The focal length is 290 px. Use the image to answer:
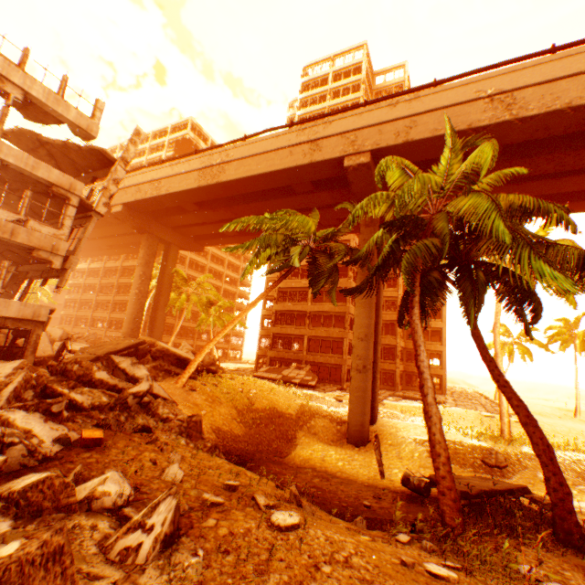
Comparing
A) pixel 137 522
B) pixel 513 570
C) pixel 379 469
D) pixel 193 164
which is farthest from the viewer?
pixel 193 164

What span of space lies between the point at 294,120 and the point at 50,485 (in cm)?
6007

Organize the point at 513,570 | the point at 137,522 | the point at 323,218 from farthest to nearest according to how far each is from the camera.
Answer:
the point at 323,218 → the point at 513,570 → the point at 137,522

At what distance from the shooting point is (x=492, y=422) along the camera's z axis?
22797mm

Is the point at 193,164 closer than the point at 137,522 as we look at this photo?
No

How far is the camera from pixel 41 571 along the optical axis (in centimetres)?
255

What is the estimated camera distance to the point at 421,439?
1762 centimetres

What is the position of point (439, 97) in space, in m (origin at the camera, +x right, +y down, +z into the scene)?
(8.19, -10.89, 16.33)

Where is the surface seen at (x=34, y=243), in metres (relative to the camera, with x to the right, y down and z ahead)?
(-10.92, -2.07, 12.38)

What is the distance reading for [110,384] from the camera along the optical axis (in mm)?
9398

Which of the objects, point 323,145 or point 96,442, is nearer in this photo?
point 96,442

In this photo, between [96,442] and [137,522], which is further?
[96,442]

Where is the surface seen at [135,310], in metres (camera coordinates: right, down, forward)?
(-16.21, 1.84, 30.25)

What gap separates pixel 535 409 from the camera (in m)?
34.0

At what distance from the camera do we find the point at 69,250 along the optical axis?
575 inches

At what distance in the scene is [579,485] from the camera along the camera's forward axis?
1404 cm

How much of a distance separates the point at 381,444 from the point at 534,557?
13.4 meters

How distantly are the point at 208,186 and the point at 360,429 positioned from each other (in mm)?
21120

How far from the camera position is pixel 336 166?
19750 millimetres

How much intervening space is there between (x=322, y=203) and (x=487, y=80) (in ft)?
41.4

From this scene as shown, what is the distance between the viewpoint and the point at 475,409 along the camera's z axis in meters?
26.8

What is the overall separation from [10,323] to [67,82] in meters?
11.2

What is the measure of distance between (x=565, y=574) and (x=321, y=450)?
1207cm
